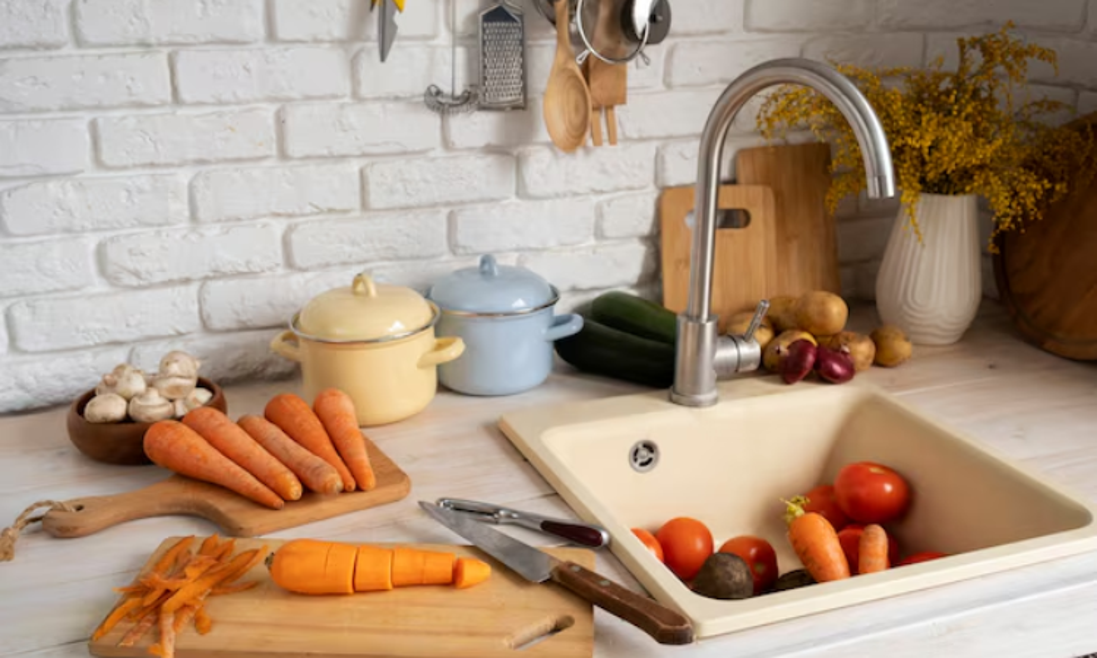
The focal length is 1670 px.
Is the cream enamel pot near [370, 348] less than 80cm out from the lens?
Nope

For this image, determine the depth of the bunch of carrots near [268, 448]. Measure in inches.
68.4

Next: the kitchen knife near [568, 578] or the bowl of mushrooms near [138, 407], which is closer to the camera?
kitchen knife

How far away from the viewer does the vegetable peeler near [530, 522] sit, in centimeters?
165.2

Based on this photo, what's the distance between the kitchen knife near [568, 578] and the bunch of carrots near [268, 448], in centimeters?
39.0

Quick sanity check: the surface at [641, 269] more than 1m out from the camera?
Yep

